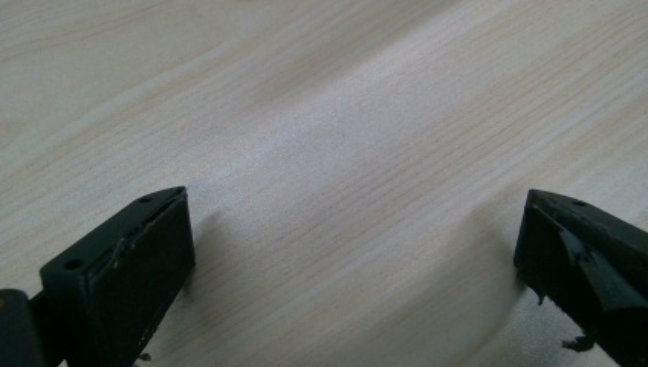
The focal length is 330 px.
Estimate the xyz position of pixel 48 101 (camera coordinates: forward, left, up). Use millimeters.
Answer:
(118, 99, 29)

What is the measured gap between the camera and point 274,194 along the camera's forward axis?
10.8 centimetres

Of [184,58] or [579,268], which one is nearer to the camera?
[579,268]

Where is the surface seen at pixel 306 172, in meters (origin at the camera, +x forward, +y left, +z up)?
(0.110, 0.006, 0.004)

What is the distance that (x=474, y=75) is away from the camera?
0.120 metres

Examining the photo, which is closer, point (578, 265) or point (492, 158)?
point (578, 265)

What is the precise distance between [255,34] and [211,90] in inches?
1.11

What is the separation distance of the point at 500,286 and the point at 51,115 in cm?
16.0

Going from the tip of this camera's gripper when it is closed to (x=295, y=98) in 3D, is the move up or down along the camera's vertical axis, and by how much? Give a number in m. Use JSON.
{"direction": "up", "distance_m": 0.038}

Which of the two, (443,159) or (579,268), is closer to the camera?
(579,268)

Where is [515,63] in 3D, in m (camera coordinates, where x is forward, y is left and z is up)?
(0.122, -0.071, 0.044)

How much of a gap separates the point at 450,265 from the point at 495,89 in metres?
0.066

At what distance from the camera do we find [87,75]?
0.121 metres

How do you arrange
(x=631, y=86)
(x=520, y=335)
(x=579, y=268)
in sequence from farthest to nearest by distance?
(x=631, y=86), (x=520, y=335), (x=579, y=268)

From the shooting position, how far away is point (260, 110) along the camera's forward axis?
0.116 m

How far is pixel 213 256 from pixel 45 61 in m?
0.099

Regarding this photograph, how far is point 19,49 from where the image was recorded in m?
0.124

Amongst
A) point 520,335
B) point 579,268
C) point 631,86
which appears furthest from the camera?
point 631,86

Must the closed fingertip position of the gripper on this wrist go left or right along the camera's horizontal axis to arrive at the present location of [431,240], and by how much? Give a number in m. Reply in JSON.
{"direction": "right", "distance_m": 0.024}

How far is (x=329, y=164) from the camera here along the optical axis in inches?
4.35

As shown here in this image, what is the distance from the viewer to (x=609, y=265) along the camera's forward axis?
2.44 inches

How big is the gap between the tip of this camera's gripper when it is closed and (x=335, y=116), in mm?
31

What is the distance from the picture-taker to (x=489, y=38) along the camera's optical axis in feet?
0.409

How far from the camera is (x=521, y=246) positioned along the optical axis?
0.278ft

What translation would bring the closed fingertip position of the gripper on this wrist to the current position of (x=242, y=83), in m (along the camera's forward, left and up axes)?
(0.006, 0.039, 0.044)

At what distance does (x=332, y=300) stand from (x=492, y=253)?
0.052 m
